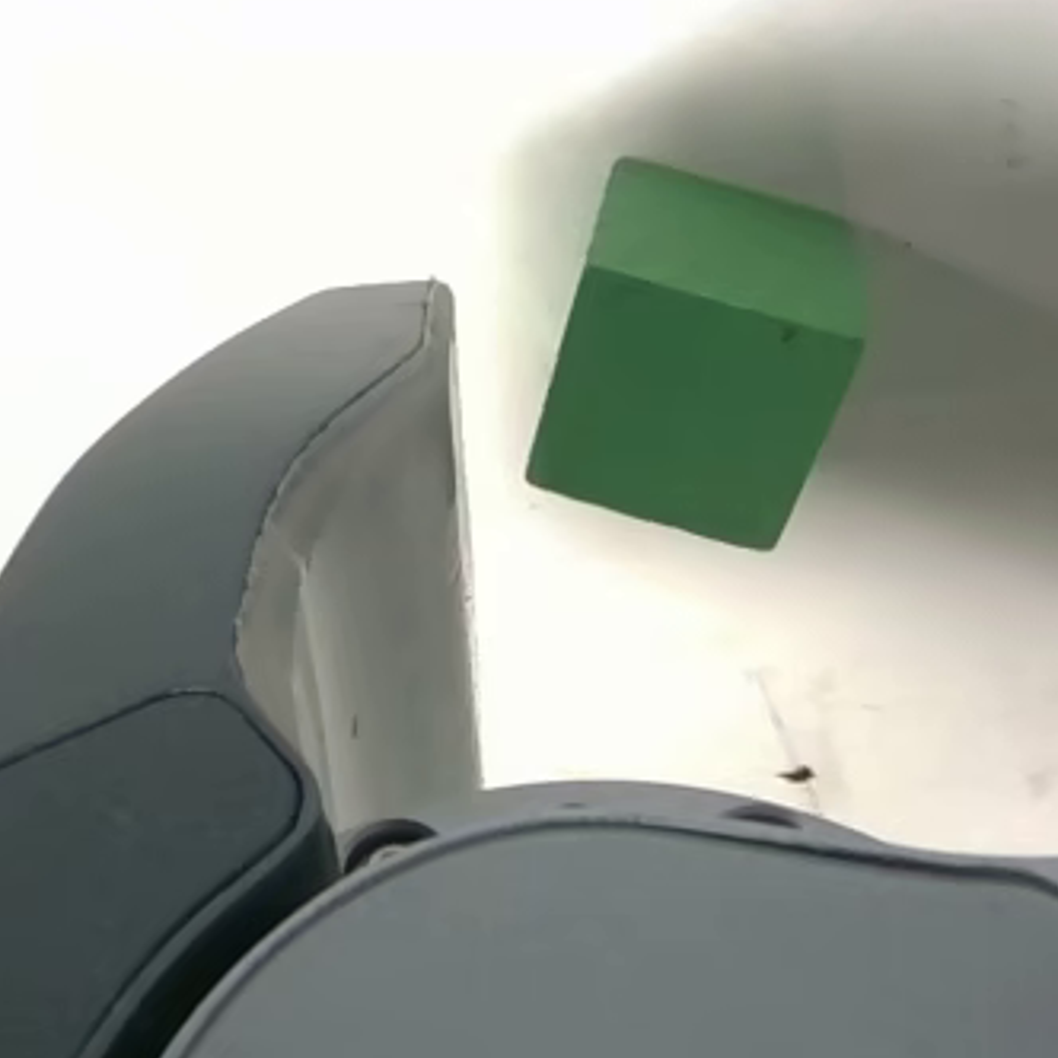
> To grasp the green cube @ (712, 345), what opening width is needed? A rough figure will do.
It measures about 0.04 m.
